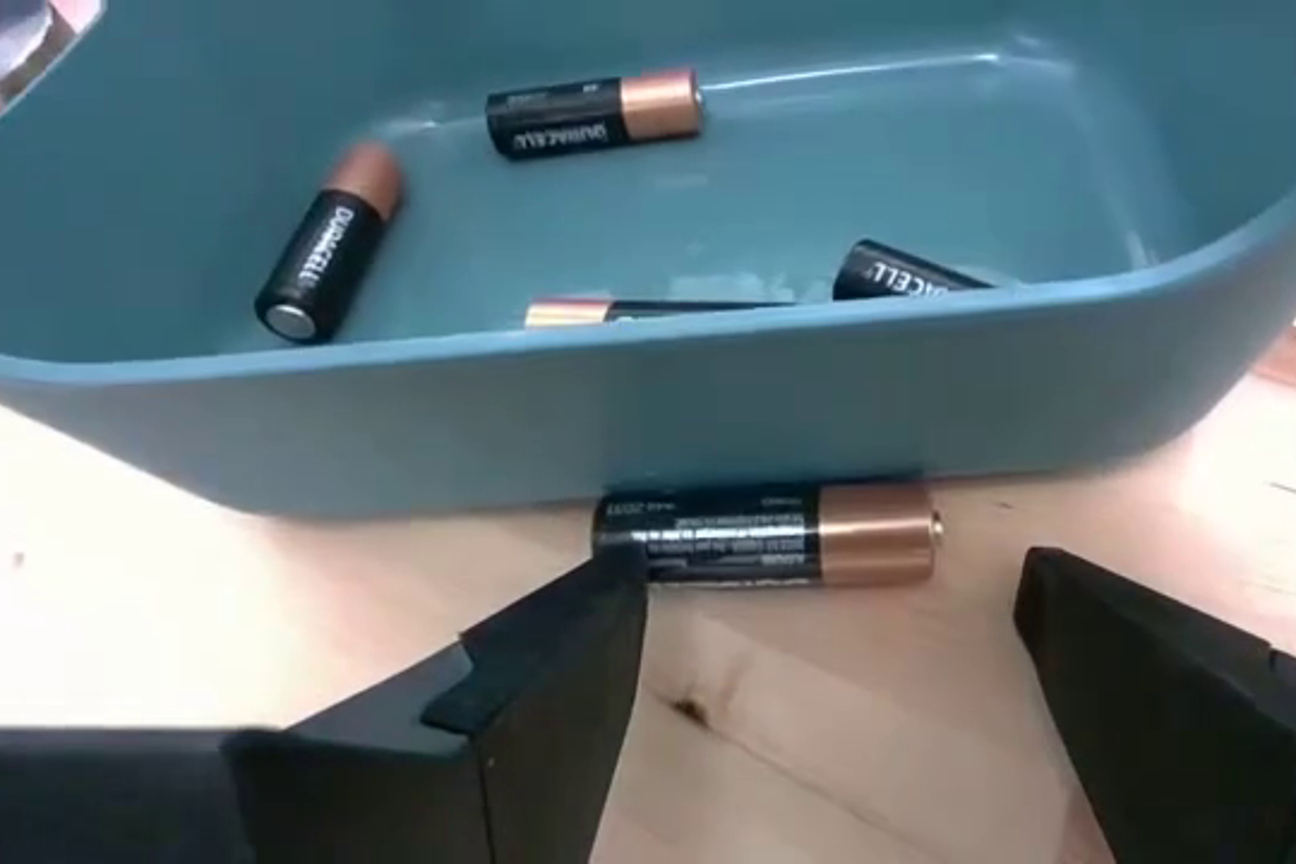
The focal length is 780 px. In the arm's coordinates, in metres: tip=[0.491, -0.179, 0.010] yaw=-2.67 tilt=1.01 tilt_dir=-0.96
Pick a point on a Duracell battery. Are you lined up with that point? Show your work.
Duracell battery: pixel (306, 298)
Going straight down, the gripper lands at: (835, 576)
Gap right in the image ≈ -0.095 m
Gap up in the image ≈ 0.058 m
Image right, in the arm's axes = (cos(yaw), sin(yaw)) = (cos(-2.67), sin(-2.67)) = (-0.891, -0.454)
Image up, in the arm's axes = (-sin(yaw), cos(yaw)) = (0.454, -0.891)
Move = gap right × image right + gap up × image up = -0.095 × (-0.891, -0.454) + 0.058 × (0.454, -0.891) = (0.111, -0.009) m
New position = tip + move = (0.491, -0.179) + (0.111, -0.009) = (0.602, -0.188) m
Length of the move = √(0.111² + (-0.009)²) = 0.111 m
Lined up (within 0.02 m)? 0.111 ≥ 0.02, so no
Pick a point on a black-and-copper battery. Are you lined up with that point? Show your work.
Black-and-copper battery: pixel (608, 111)
Going straight down, the gripper lands at: (835, 576)
Gap right in the image ≈ -0.041 m
Gap up in the image ≈ 0.109 m
Image right, in the arm's axes = (cos(yaw), sin(yaw)) = (cos(-2.67), sin(-2.67)) = (-0.891, -0.454)
Image up, in the arm's axes = (-sin(yaw), cos(yaw)) = (0.454, -0.891)
Move = gap right × image right + gap up × image up = -0.041 × (-0.891, -0.454) + 0.109 × (0.454, -0.891) = (0.086, -0.079) m
New position = tip + move = (0.491, -0.179) + (0.086, -0.079) = (0.577, -0.258) m
Length of the move = √(0.086² + (-0.079)²) = 0.117 m
Lined up (within 0.02 m)? 0.117 ≥ 0.02, so no
